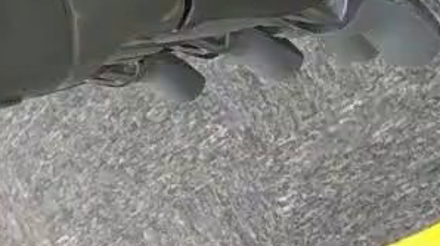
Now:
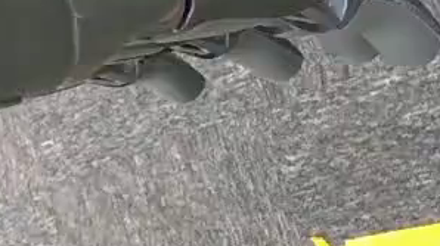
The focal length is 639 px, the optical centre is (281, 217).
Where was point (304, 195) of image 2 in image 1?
[303, 230]
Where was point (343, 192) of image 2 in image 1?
[336, 219]
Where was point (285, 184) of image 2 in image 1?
[283, 225]
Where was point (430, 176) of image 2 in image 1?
[411, 184]
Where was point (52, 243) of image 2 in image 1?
out of view
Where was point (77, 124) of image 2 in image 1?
[87, 215]
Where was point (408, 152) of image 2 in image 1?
[385, 167]
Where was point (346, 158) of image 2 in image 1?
[332, 187]
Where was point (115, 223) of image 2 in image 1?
out of view
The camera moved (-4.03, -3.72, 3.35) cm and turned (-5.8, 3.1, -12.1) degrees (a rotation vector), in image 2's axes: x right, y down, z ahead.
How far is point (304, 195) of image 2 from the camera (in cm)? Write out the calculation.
In image 1: (303, 230)
Lens distortion: small
Without the rotation = (303, 230) rotated by (5.8, -3.1, 12.1) degrees = (272, 166)
Disparity in x = 272 - 304 = -32 px
Pixels from centre = 272 - 281 = -9 px
Depth = (focal length * move right - pixels from centre * move ahead) / disparity = (639 * (-4.03) - (-9) * 3.35) / (-32) = (-2575.17 - (-30.15)) / (-32) = -2545.02 / (-32) = 79.5 cm
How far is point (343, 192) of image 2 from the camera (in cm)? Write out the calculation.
In image 1: (336, 219)
Lens distortion: small
Without the rotation = (336, 219) rotated by (5.8, -3.1, 12.1) degrees = (307, 163)
Disparity in x = 307 - 343 = -36 px
Pixels from centre = 307 - 281 = 26 px
Depth = (focal length * move right - pixels from centre * move ahead) / disparity = (639 * (-4.03) - 26 * 3.35) / (-36) = (-2575.17 - 87.1) / (-36) = -2662.27 / (-36) = 74.0 cm
